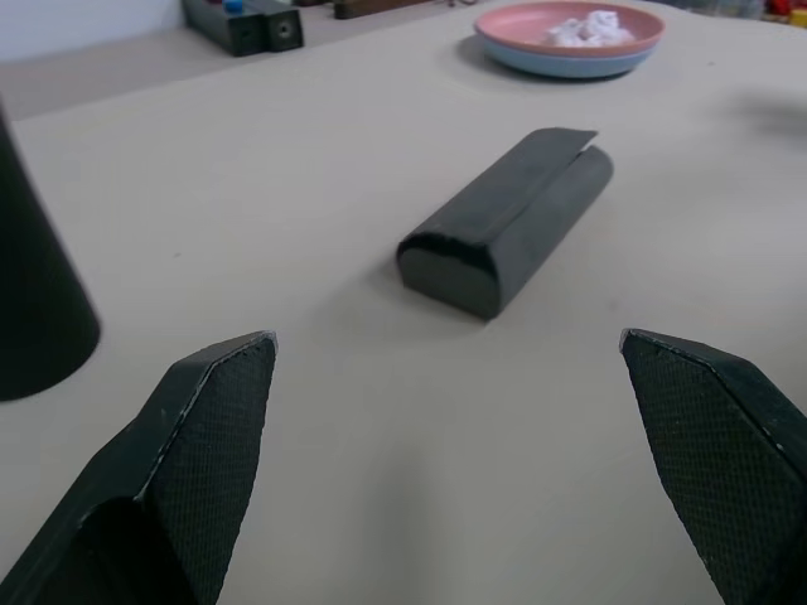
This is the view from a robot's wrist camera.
breadth of the case at 506,224: 5.8 centimetres
